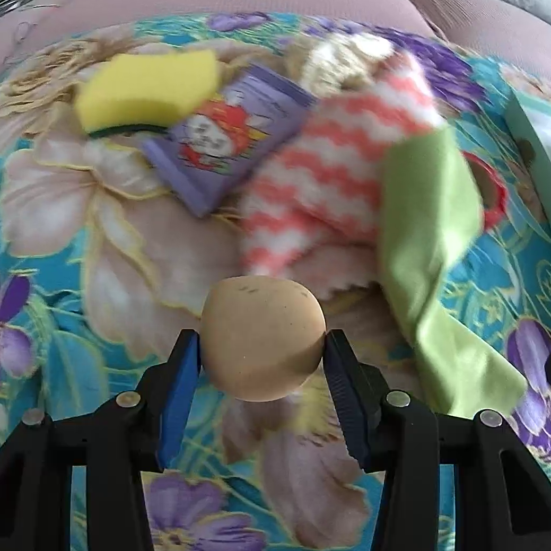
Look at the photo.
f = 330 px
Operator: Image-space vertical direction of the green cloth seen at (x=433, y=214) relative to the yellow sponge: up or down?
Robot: down
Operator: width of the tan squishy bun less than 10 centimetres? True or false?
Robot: True.
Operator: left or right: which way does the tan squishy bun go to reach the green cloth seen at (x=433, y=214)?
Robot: right
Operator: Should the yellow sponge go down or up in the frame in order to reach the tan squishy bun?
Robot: down
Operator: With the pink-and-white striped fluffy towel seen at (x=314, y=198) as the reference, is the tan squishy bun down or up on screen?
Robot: down
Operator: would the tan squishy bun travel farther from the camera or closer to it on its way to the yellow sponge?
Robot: farther
